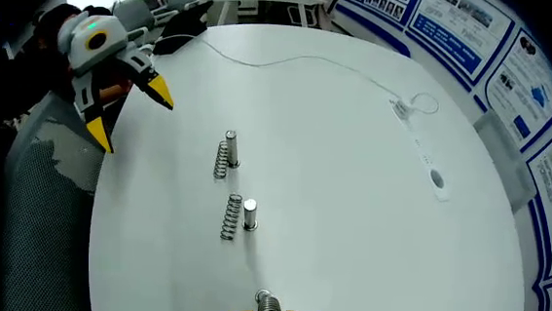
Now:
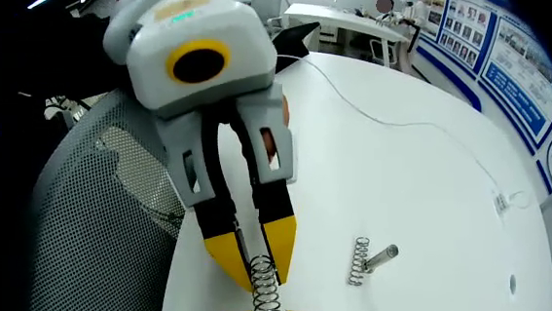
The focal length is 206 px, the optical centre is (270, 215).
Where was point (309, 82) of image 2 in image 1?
[199, 50]
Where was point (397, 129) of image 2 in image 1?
[275, 66]
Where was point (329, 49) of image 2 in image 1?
[247, 21]
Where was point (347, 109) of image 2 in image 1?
[227, 62]
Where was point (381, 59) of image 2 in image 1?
[298, 23]
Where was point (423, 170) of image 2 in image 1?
[298, 90]
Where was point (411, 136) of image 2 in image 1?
[289, 69]
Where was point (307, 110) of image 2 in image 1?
[192, 71]
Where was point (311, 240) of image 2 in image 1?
[185, 155]
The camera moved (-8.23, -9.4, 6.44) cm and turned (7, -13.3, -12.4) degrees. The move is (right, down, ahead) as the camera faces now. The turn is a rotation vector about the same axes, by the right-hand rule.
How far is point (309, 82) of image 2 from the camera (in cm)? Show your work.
Same point in image 1: (199, 50)
Lens distortion: too large to triangulate
Estimated depth ~ 38.4 cm
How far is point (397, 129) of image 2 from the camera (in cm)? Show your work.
Same point in image 1: (275, 66)
Lens distortion: too large to triangulate
Estimated depth ~ 31.2 cm
